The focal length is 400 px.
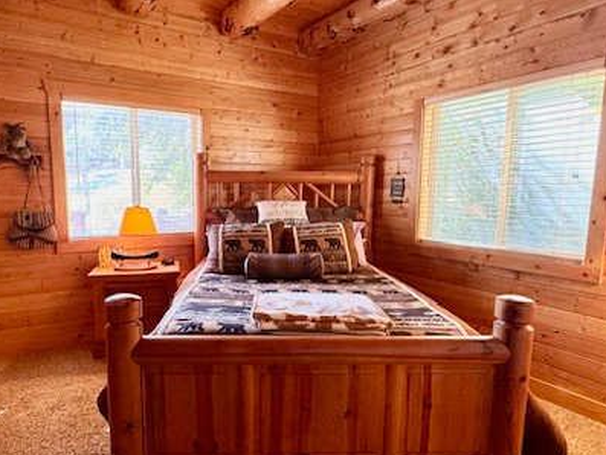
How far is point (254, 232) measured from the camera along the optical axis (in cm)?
287

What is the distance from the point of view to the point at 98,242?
3088 millimetres

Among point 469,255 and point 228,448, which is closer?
point 228,448

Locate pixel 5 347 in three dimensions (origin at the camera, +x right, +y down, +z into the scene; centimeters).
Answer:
(-223, 90, 273)

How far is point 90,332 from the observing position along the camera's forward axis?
2.97 metres

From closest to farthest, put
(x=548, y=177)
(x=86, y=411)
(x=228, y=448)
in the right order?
(x=228, y=448) → (x=86, y=411) → (x=548, y=177)

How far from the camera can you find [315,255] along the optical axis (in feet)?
8.91

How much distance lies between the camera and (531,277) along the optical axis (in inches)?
105

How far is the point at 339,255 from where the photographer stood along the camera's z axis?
113 inches

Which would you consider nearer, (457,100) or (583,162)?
(583,162)

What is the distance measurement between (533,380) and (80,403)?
2.80 m

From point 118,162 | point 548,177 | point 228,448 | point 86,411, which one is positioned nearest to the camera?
point 228,448

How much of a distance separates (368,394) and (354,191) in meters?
2.43

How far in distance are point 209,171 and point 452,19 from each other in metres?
2.13

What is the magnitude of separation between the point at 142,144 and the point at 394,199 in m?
2.19

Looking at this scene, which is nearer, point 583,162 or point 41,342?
point 583,162

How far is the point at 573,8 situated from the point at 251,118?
2443mm

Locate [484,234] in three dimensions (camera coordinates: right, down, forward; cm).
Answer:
(123, 6, 293)

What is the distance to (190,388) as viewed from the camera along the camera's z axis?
4.76 feet

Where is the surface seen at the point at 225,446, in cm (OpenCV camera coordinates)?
(-31, 85, 149)

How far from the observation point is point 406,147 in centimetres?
340

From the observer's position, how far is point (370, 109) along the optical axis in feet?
12.1

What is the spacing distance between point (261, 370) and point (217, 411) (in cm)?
23
